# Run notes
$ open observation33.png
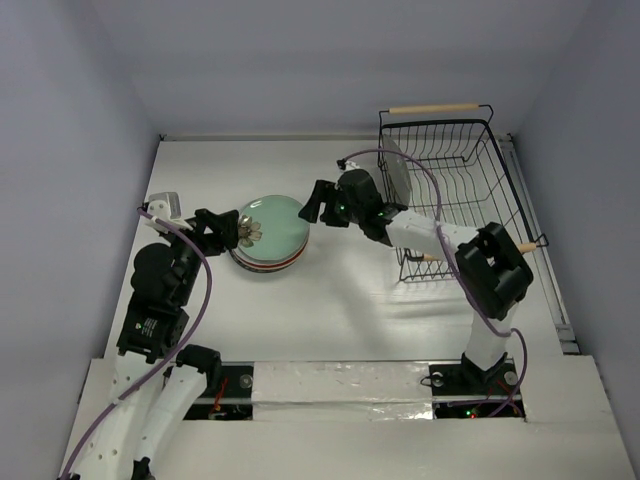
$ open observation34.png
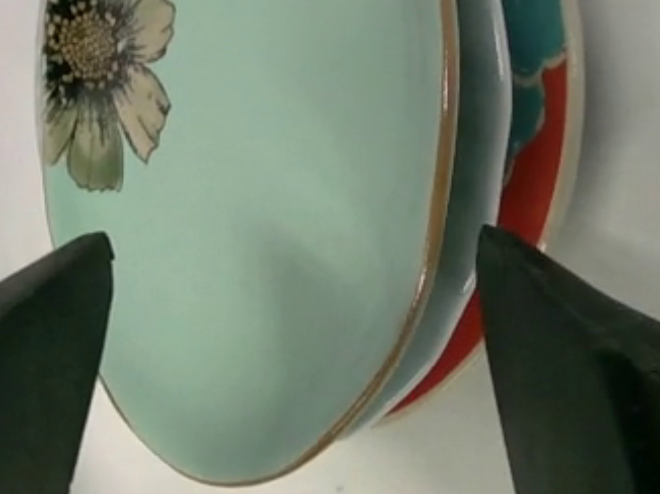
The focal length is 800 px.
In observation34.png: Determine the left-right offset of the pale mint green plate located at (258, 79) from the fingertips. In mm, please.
left 11 mm
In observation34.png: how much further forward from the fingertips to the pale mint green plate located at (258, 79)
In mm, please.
62 mm
